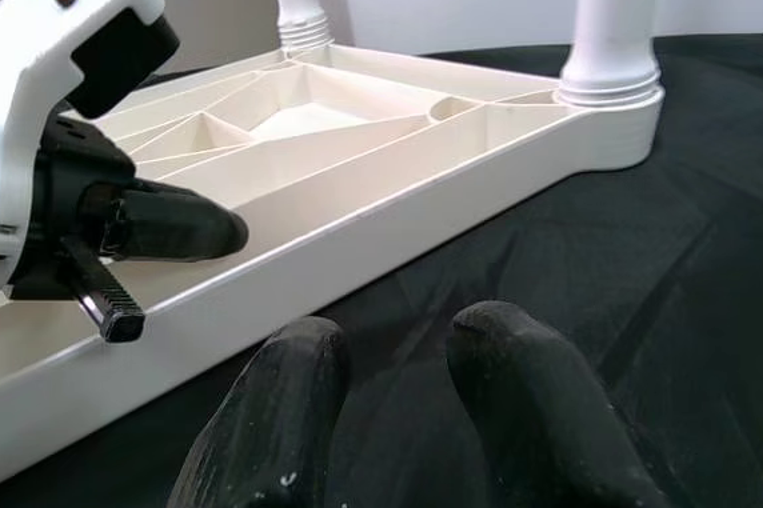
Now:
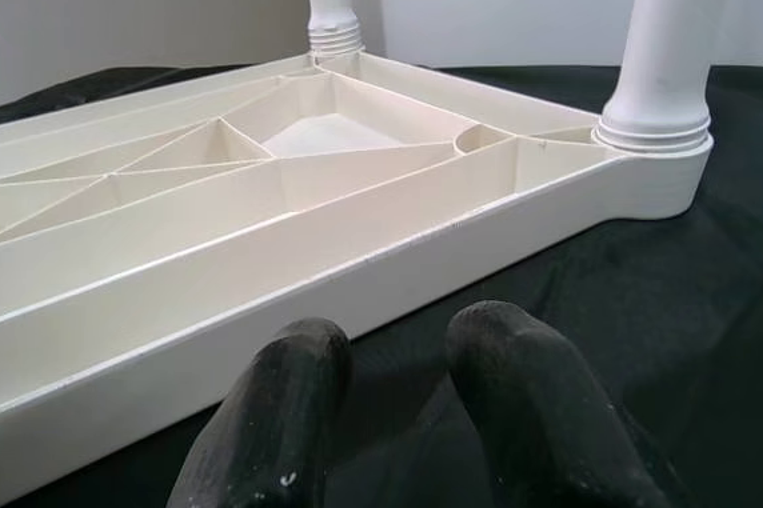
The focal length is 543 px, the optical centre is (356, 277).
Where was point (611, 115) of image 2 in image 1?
[569, 76]
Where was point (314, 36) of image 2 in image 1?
[284, 32]
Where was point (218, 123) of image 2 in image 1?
[201, 116]
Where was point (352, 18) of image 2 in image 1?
[320, 12]
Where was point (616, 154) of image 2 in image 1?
[577, 110]
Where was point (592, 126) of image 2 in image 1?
[553, 89]
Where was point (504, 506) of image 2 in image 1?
on the gripper
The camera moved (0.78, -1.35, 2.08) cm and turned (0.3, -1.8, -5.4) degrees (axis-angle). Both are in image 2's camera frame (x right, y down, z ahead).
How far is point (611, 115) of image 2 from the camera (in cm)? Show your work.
In image 1: (569, 76)
Lens distortion: small
With the camera's turn undone = (569, 76) rotated by (-0.3, 1.8, 5.4) degrees = (607, 99)
Shift in y = 99 - 115 = -16 px
Pixels from centre = 99 - 277 = -178 px
Depth = (focal length × move down - pixels from centre × move ahead) / shift = (543 × (-1.35) - (-178) × 2.08) / (-16) = (-733.05 - (-370.24)) / (-16) = -362.81 / (-16) = 22.7 cm
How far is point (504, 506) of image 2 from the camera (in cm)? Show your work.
In image 1: it moves with the camera, so can't triangulate
Estimated depth ≈ 7.2 cm
